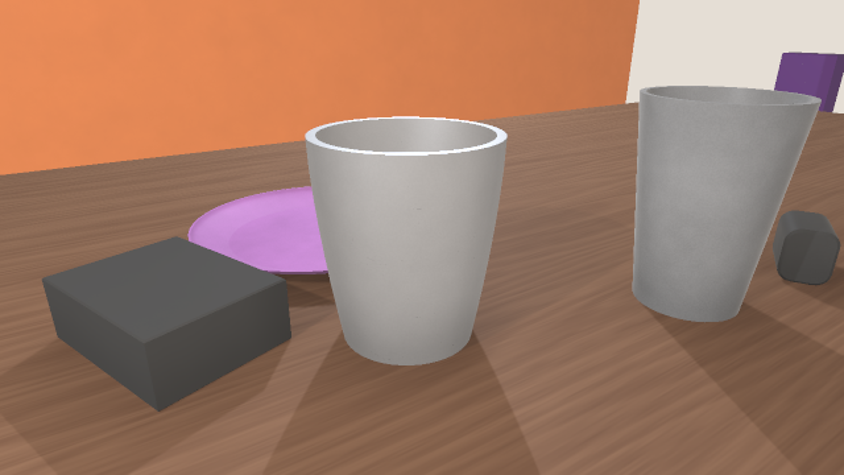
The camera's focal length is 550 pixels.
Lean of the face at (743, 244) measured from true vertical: 6 degrees
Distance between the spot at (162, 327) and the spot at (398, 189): 10.9 centimetres
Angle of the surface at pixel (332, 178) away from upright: 3 degrees
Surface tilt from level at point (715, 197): 84 degrees
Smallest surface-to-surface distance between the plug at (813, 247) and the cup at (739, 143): 4.1 centimetres
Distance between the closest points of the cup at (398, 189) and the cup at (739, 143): 7.9 centimetres
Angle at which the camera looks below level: 21 degrees
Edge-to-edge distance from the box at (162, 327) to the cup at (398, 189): 2.0 centimetres
